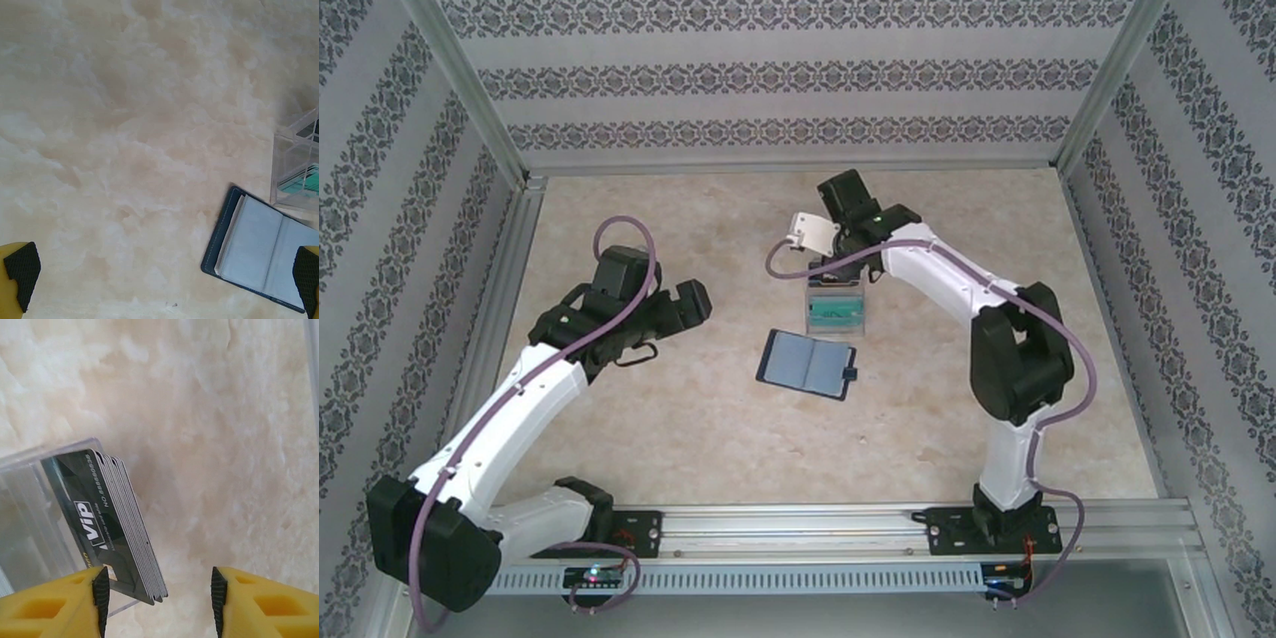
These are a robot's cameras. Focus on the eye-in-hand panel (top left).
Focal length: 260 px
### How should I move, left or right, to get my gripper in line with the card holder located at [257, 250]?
Measured against the claw, the card holder located at [257, 250] lies right.

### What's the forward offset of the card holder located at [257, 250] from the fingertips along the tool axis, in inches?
The forward distance from the fingertips along the gripper's axis to the card holder located at [257, 250] is 6.2 in.

